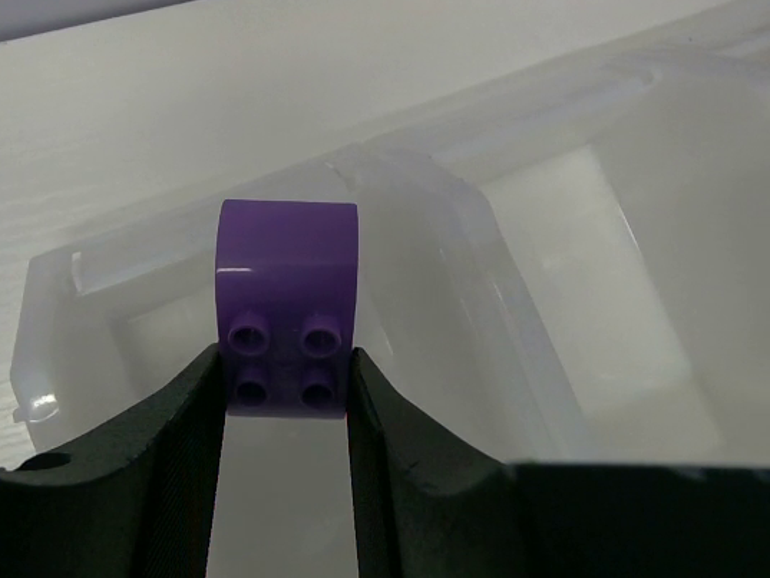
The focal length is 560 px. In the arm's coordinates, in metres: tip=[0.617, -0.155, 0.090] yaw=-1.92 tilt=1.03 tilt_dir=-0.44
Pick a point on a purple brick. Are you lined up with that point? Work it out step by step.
Purple brick: at (288, 286)
Spot straight below the gripper: (286, 355)
Offset right in the picture ≈ -0.003 m
Offset up in the picture ≈ 0.014 m
Picture right, in the arm's axes = (cos(yaw), sin(yaw)) = (cos(-1.92), sin(-1.92)) = (-0.342, -0.940)
Picture up, in the arm's axes = (-sin(yaw), cos(yaw)) = (0.940, -0.342)
Move = offset right * picture right + offset up * picture up = -0.003 * (-0.342, -0.940) + 0.014 * (0.940, -0.342) = (0.014, -0.002) m
Goal = tip + move = (0.617, -0.155) + (0.014, -0.002) = (0.631, -0.157) m
Length of the move = sqrt(0.014^2 + (-0.002)^2) = 0.014 m
Lined up (within 0.02 m)? 0.014 < 0.02, so yes
